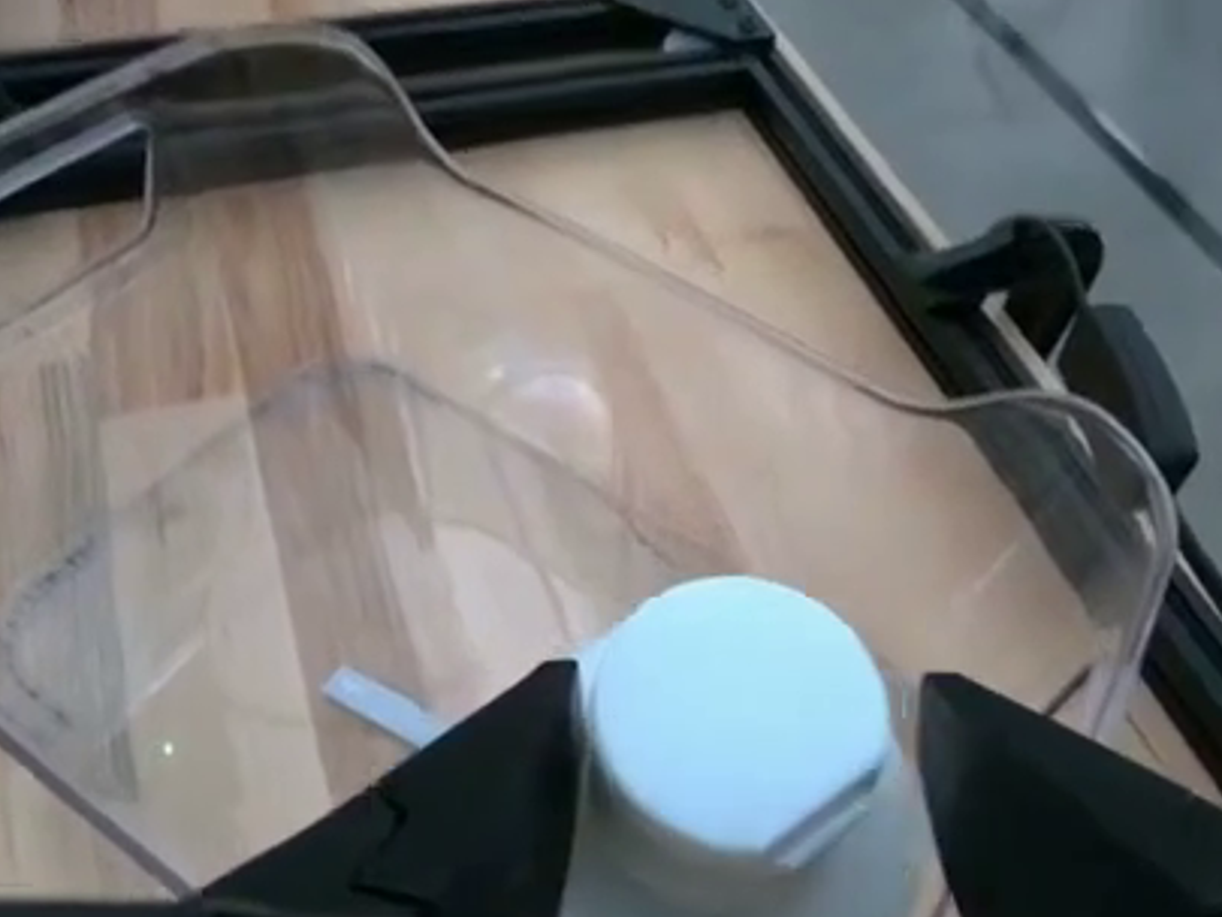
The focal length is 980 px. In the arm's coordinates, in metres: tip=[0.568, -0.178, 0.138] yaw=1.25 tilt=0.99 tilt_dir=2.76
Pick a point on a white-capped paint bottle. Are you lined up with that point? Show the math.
White-capped paint bottle: pixel (737, 749)
Where the gripper would land if it went straight down: (756, 708)
Gap right in the image: about -0.006 m
Gap up in the image: about -0.013 m
Image right, in the arm's axes = (cos(yaw), sin(yaw)) = (cos(1.25), sin(1.25)) = (0.315, 0.949)
Image up, in the arm's axes = (-sin(yaw), cos(yaw)) = (-0.949, 0.315)
Move = gap right * image right + gap up * image up = -0.006 * (0.315, 0.949) + (-0.013) * (-0.949, 0.315) = (0.010, -0.010) m
New position = tip + move = (0.568, -0.178) + (0.010, -0.010) = (0.578, -0.188) m
Distance to move = sqrt(0.010^2 + (-0.010)^2) = 0.014 m
Lined up (within 0.02 m)? 0.014 < 0.02, so yes
